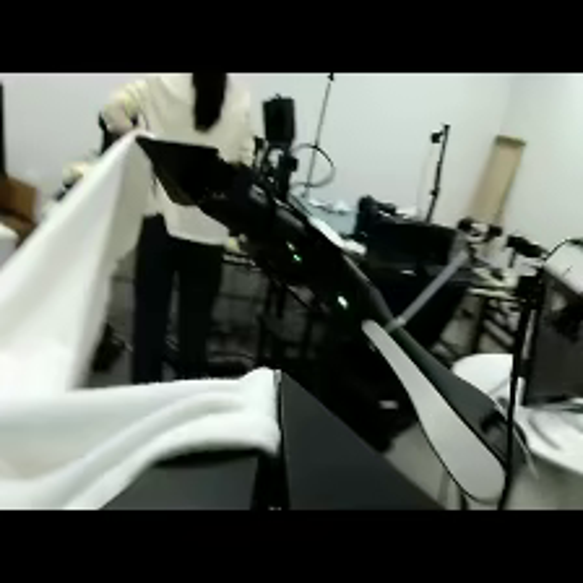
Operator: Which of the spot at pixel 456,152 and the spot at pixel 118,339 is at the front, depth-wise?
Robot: The spot at pixel 118,339.
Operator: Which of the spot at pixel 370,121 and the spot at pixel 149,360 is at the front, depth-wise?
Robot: The spot at pixel 149,360.
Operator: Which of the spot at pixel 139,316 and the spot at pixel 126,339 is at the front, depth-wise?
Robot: The spot at pixel 139,316.
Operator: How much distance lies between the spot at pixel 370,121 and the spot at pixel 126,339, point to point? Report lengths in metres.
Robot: 2.3 m.
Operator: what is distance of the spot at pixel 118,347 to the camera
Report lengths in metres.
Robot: 3.0 m.
